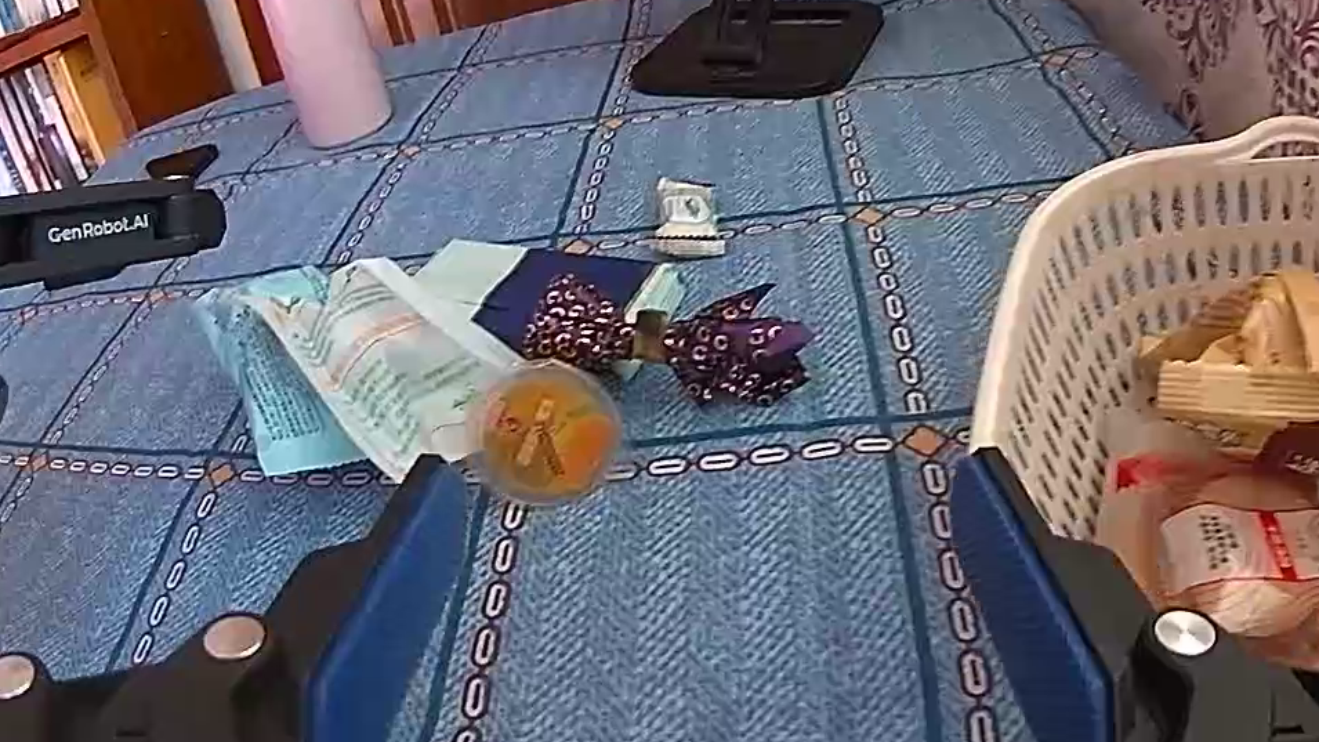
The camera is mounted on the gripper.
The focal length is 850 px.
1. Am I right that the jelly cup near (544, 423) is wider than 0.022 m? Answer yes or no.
Yes.
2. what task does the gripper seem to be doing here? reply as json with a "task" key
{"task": "picking up small packaged items from the table and putting them in the basket"}
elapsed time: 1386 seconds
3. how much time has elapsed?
1386 seconds have elapsed.
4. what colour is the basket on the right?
white or cream
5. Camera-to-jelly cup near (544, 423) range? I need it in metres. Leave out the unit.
0.243
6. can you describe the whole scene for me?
an open gripper with blue pads is over a table covered in a blue cloth with a chain-like check pattern. a few wrapped items, a small round cup with orange contents and a dark patterned bow-like thing lie in the middle, with a basket of packaged things on the right. a pink cylindrical container and a black stand base are further back, and there are shelves of books at the upper left.
